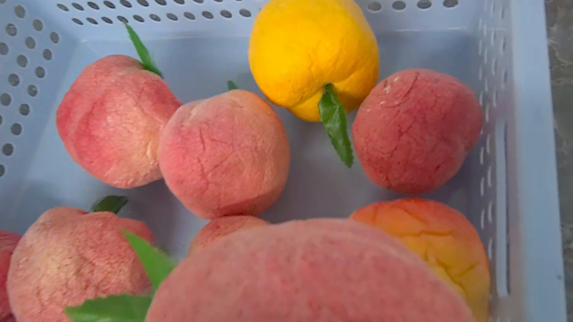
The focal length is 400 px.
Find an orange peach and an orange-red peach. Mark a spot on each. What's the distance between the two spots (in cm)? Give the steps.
Orange peach: pixel (118, 105), depth: about 22.0 cm
Orange-red peach: pixel (419, 115), depth: about 17.5 cm
Gap across the image: about 15.0 cm
Depth gap = 22.0 - 17.5 = 4.5 cm
Total distance = sqrt(gap across the image^2 + depth gap^2) = sqrt(15.0^2 + 4.5^2) = 15.7 cm
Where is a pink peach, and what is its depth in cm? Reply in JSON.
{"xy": [74, 261], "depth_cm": 19.7}
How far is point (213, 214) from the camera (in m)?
0.206
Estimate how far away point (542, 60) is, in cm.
14.9
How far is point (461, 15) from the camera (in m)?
0.240
